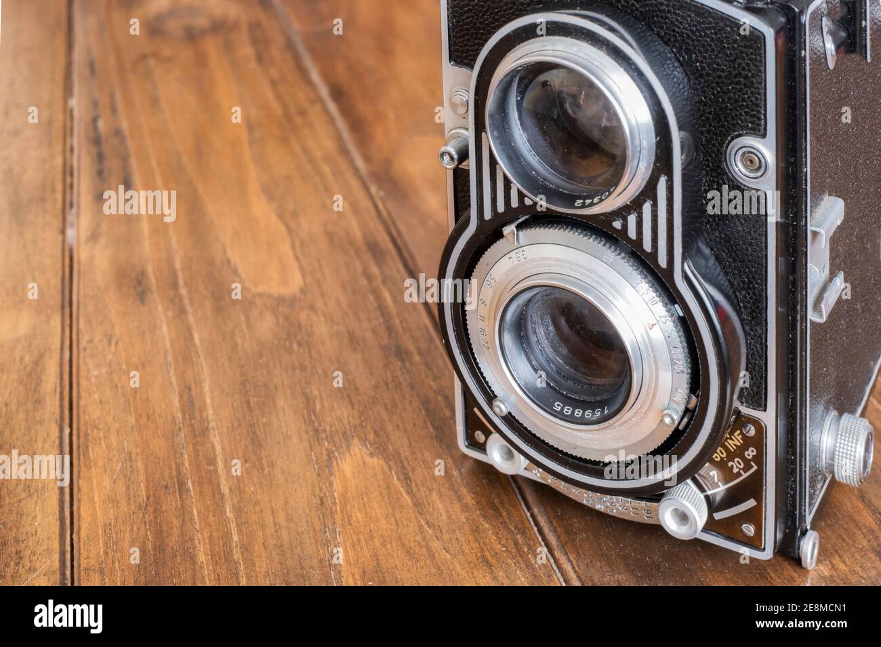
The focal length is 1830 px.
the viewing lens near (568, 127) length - 2.8 cm
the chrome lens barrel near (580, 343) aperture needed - 5.1 cm
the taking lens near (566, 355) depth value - 36.6 cm
